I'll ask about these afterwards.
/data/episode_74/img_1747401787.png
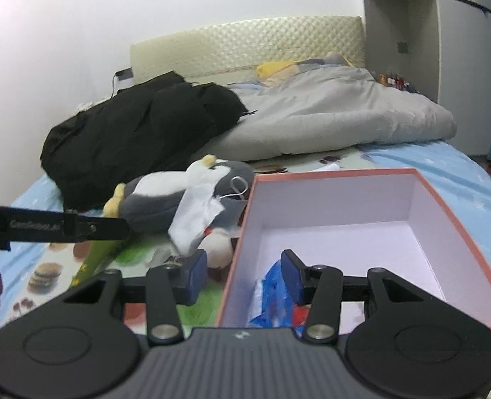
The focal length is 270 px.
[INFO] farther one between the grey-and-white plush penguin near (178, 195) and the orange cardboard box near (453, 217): the grey-and-white plush penguin
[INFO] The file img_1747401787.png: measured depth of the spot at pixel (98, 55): 180.8 centimetres
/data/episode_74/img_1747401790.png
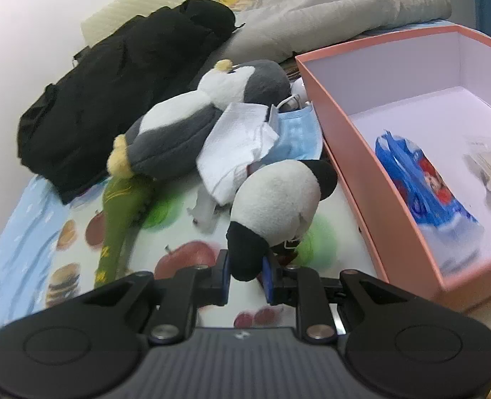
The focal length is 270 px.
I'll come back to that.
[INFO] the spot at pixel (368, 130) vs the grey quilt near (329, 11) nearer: the spot at pixel (368, 130)
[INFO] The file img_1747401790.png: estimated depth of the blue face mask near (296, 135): 31.9 centimetres
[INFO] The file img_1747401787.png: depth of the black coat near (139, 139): 66.9 centimetres
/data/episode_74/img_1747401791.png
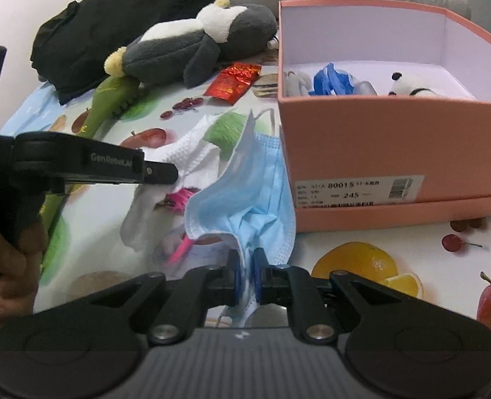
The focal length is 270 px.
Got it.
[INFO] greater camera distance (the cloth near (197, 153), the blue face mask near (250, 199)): the cloth
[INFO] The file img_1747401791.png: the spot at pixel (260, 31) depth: 39.7 centimetres
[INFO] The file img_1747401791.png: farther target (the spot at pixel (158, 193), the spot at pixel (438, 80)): the spot at pixel (438, 80)
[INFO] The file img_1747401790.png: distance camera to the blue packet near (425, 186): 17.8 centimetres
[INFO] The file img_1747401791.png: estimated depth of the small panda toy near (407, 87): 23.1 centimetres
